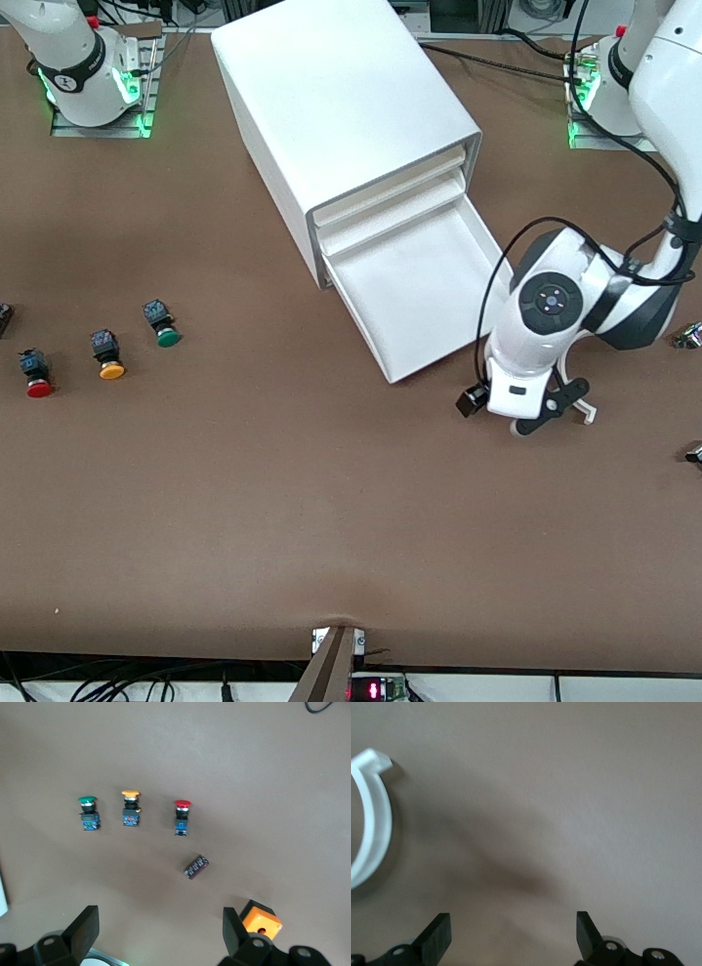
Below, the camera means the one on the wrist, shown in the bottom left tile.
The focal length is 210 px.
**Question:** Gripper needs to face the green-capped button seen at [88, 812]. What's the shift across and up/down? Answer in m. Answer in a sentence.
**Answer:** It needs 0.194 m left and 0.073 m up.

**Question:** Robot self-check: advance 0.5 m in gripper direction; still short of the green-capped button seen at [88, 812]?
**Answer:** no

